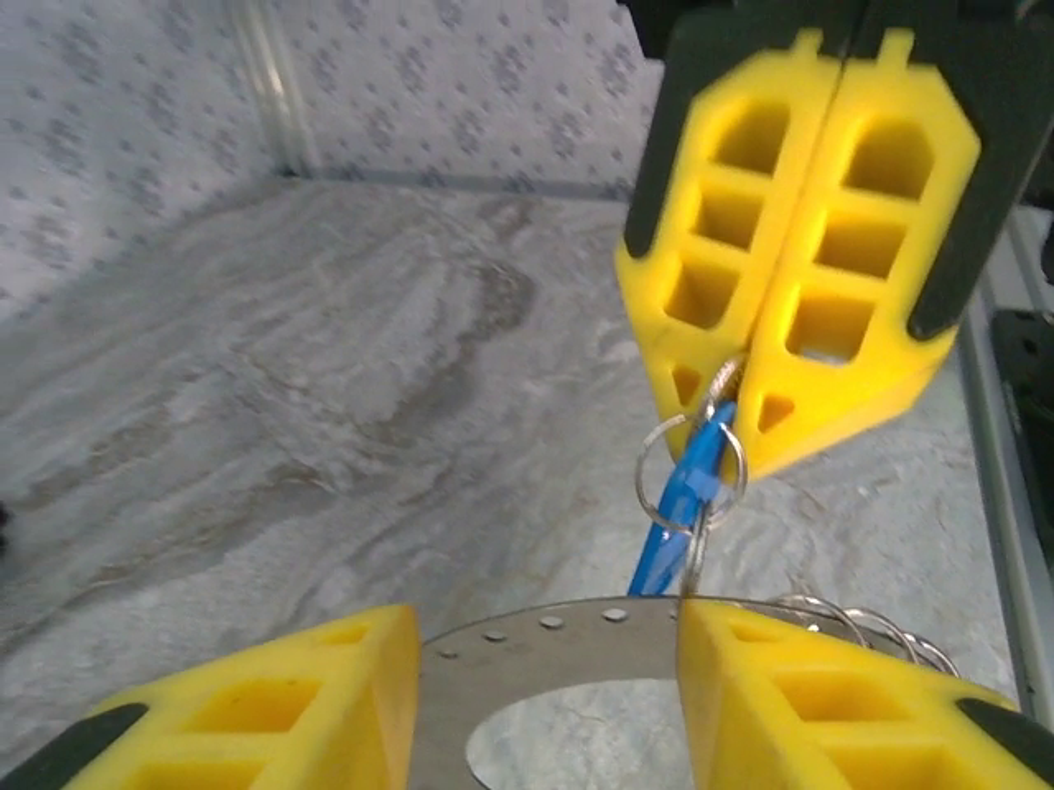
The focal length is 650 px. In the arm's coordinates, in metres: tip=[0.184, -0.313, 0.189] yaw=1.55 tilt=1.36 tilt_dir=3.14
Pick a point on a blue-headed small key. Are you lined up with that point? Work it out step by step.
Blue-headed small key: at (679, 501)
Spot straight below the gripper: (546, 654)
Error right in the image ≈ 0.021 m
Error up in the image ≈ 0.015 m
Image right, in the arm's axes = (cos(yaw), sin(yaw)) = (cos(1.55), sin(1.55)) = (0.021, 1.000)
Image up, in the arm's axes = (-sin(yaw), cos(yaw)) = (-1.000, 0.021)
Move = error right · image right + error up · image up = 0.021 · (0.021, 1.000) + 0.015 · (-1.000, 0.021) = (-0.015, 0.021) m
New position = tip + move = (0.184, -0.313) + (-0.015, 0.021) = (0.169, -0.292) m
Distance to move = √((-0.015)² + 0.021²) = 0.026 m
Lined up (within 0.02 m)? 0.026 ≥ 0.02, so no
